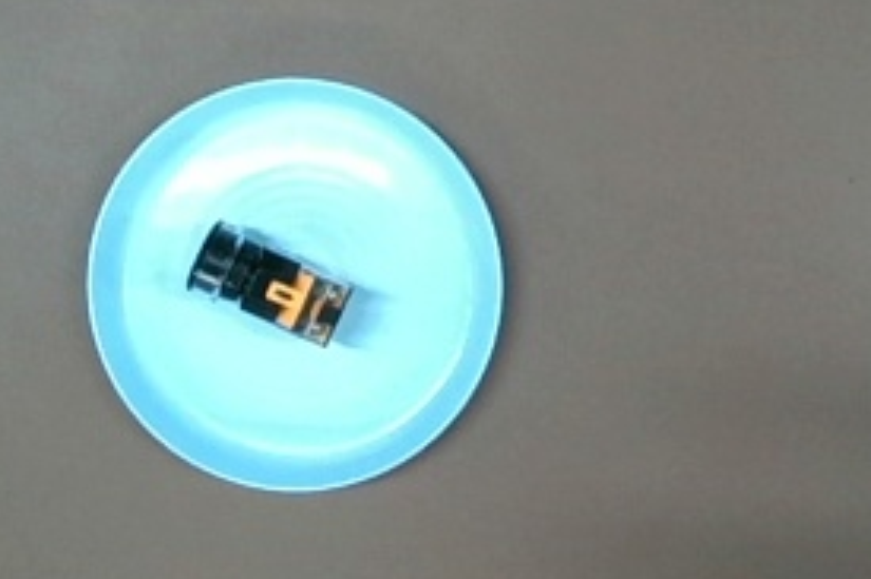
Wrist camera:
> Turned upside down by a half turn, would the image show the orange switch in its right half?
Yes
> Measuring sideways from the orange switch, which edge of the frame, right or left, could a ruler reach in the shortest distance?
Left
